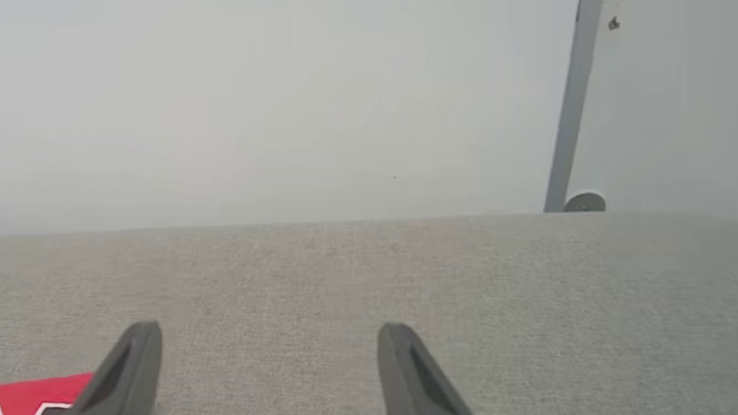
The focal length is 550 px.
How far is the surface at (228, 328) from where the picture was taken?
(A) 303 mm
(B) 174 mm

A

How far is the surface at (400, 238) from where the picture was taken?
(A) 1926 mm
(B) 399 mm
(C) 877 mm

B

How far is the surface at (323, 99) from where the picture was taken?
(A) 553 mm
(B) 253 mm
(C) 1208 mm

A

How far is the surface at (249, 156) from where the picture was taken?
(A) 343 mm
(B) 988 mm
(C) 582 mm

C

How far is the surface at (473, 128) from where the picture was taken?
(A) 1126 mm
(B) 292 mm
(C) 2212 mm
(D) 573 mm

D

